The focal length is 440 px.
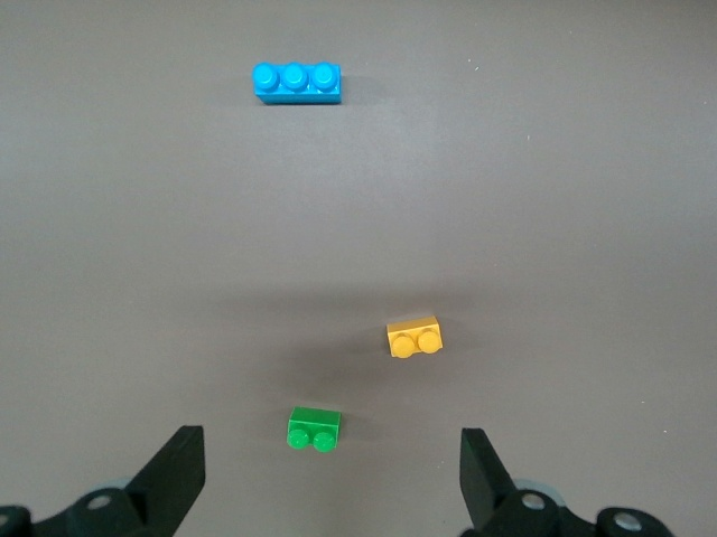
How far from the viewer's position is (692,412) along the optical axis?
572mm

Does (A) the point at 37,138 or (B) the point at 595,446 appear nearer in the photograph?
(A) the point at 37,138

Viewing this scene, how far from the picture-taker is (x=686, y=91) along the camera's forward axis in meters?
0.509

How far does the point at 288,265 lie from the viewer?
0.543 m

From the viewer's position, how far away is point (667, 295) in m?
0.547

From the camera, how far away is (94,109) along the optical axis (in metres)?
0.513

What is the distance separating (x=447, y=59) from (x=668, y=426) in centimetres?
55.5

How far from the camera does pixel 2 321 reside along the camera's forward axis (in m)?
0.554

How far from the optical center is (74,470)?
1.931 feet

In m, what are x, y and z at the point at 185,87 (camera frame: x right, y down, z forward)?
(-0.209, -0.220, 0.510)

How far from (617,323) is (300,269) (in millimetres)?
411

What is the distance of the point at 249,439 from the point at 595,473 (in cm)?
47.2

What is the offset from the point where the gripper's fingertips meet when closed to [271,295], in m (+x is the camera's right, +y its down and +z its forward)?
(-0.104, -0.034, 0.384)

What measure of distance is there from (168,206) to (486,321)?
423 millimetres

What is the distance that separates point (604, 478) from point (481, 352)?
252 millimetres

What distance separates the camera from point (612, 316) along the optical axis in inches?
21.70

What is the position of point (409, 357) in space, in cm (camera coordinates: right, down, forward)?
(6.1, 10.9, 56.1)

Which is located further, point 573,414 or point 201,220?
point 573,414

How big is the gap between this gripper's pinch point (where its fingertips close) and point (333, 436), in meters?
0.390

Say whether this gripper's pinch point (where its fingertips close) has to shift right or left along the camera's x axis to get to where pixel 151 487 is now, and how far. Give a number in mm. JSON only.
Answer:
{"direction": "left", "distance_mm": 46}

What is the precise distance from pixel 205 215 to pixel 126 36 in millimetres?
223

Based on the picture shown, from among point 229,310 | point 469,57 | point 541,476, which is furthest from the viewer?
point 541,476

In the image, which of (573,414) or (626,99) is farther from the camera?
(573,414)

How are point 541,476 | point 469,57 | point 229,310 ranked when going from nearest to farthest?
point 469,57
point 229,310
point 541,476

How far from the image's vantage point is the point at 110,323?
0.555 m

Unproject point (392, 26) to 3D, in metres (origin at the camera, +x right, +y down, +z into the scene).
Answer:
(0.035, -0.286, 0.499)

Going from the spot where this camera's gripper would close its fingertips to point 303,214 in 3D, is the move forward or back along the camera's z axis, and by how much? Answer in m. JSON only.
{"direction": "forward", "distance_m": 0.368}
